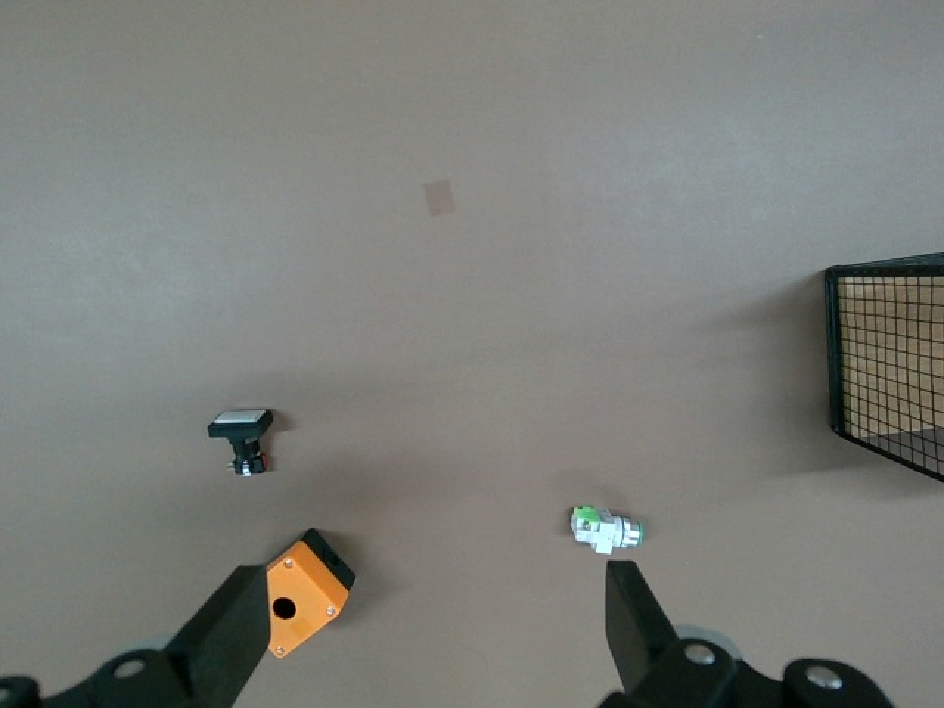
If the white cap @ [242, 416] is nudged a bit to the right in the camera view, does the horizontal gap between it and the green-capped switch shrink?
Yes
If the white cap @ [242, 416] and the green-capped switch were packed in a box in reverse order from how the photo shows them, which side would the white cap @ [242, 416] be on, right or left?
Right
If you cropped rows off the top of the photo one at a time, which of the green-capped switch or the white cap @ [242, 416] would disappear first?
The white cap
